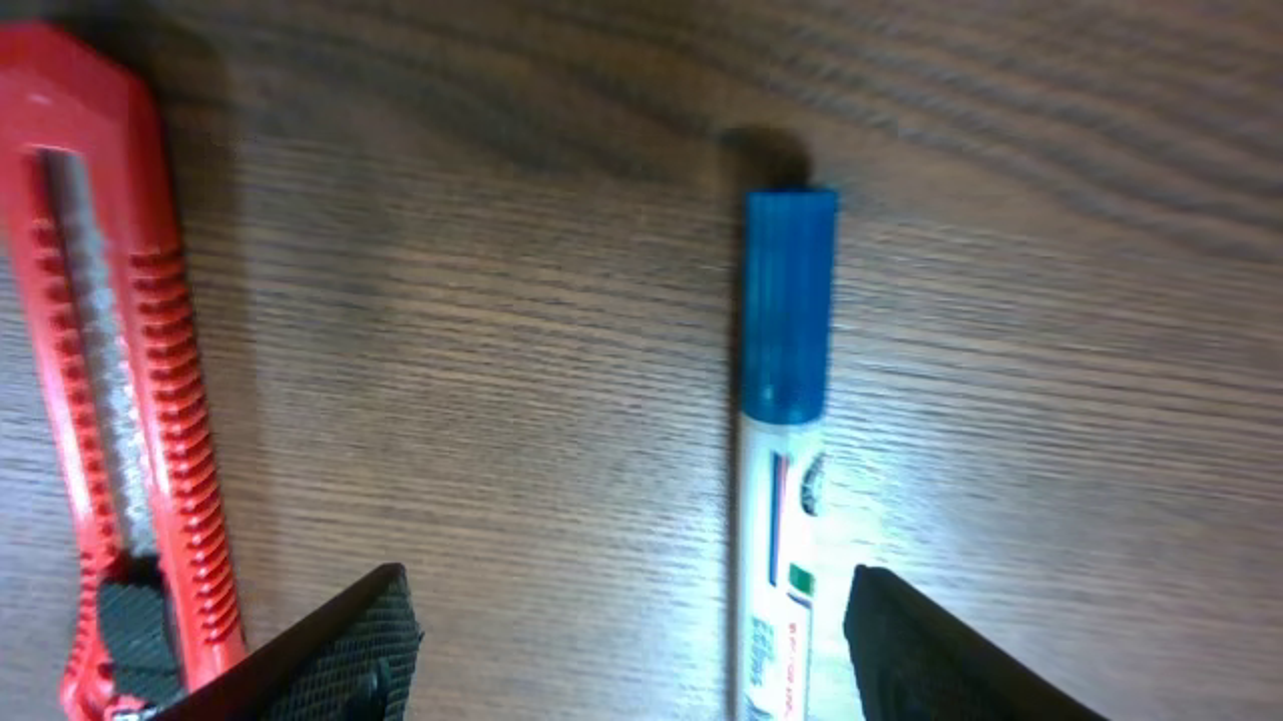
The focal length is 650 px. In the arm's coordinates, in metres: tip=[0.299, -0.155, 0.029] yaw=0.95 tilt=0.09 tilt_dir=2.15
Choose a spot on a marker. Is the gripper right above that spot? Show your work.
Marker: at (790, 213)
Going straight down, the gripper lands at: (630, 466)
Offset right in the image ≈ 0.024 m
Offset up in the image ≈ 0.052 m
Image right, in the arm's axes = (cos(yaw), sin(yaw)) = (cos(0.95), sin(0.95)) = (0.582, 0.813)
Image up, in the arm's axes = (-sin(yaw), cos(yaw)) = (-0.813, 0.582)
Move = offset right × image right + offset up × image up = 0.024 × (0.582, 0.813) + 0.052 × (-0.813, 0.582) = (-0.028, 0.050) m
Target = tip + move = (0.299, -0.155) + (-0.028, 0.050) = (0.271, -0.105) m
Distance to move = √((-0.028)² + 0.050²) = 0.057 m
Lined up (within 0.02 m)? 0.057 ≥ 0.02, so no
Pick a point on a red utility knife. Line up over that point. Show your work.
Red utility knife: at (87, 203)
Going straight down, the gripper lands at: (630, 466)
Offset right in the image ≈ -0.092 m
Offset up in the image ≈ 0.052 m
Image right, in the arm's axes = (cos(yaw), sin(yaw)) = (cos(0.95), sin(0.95)) = (0.582, 0.813)
Image up, in the arm's axes = (-sin(yaw), cos(yaw)) = (-0.813, 0.582)
Move = offset right × image right + offset up × image up = -0.092 × (0.582, 0.813) + 0.052 × (-0.813, 0.582) = (-0.096, -0.045) m
Target = tip + move = (0.299, -0.155) + (-0.096, -0.045) = (0.203, -0.200) m
Distance to move = √((-0.096)² + (-0.045)²) = 0.106 m
Already lined up (within 0.02 m)? 0.106 ≥ 0.02, so no
